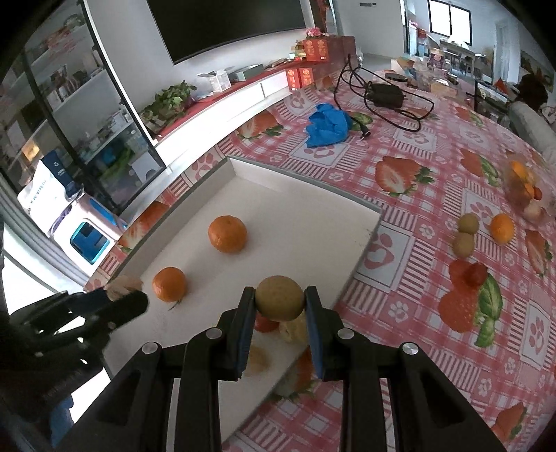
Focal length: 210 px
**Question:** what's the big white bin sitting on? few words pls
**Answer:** a table with a patterned tablecloth

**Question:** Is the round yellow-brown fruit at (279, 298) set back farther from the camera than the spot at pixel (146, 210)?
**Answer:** no

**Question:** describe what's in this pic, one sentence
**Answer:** A black robot gripper holds a round brownish fruit over a white bin with more fruit in it, on a table with a red and white fruit-patterned cloth in a cluttered room.

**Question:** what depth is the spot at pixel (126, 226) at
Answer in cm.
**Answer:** 114.4 centimeters

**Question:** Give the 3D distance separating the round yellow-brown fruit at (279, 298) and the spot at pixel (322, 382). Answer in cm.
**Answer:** 9.2 centimeters

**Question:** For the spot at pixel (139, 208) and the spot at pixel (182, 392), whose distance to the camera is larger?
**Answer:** the spot at pixel (139, 208)

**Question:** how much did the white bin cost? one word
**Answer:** Unknown

